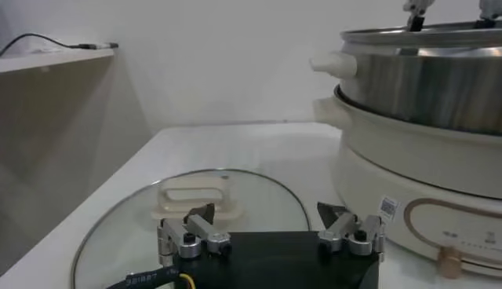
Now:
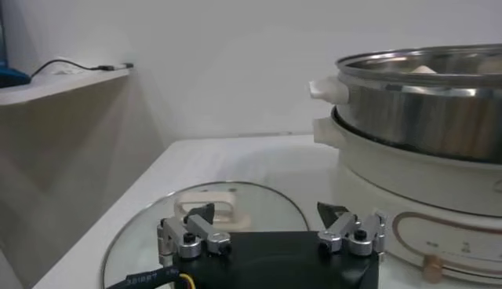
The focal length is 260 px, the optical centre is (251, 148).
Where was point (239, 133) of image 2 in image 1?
[232, 121]
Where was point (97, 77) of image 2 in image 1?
[78, 55]
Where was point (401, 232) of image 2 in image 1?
[414, 222]
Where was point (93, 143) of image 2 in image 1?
[77, 130]
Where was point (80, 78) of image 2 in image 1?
[58, 55]
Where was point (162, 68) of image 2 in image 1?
[150, 49]
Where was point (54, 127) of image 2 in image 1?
[33, 113]
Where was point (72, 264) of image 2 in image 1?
[41, 258]
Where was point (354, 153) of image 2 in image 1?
[361, 133]
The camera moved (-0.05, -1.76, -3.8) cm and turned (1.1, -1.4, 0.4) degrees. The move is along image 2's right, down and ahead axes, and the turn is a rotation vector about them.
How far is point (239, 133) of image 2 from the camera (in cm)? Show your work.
Match in image 1: (232, 121)
Lens distortion: small
Without the rotation = (232, 121) rotated by (-1.1, 1.4, -0.4) degrees = (238, 126)
Shift in y = 126 - 133 = -7 px, too small to triangulate
Depth by eye ≈ 74.9 cm
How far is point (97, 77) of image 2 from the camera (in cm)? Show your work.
Match in image 1: (78, 55)
Lens distortion: small
Without the rotation = (78, 55) rotated by (-1.1, 1.4, -0.4) degrees = (87, 63)
Shift in y = 63 - 77 = -14 px
Pixels from centre = 63 - 148 = -85 px
Depth = (focal length × move down - pixels from centre × move ahead) / shift = (260 × (-1.76) - (-85) × (-3.8)) / (-14) = (-457.6 - 323) / (-14) = -780.6 / (-14) = 55.8 cm
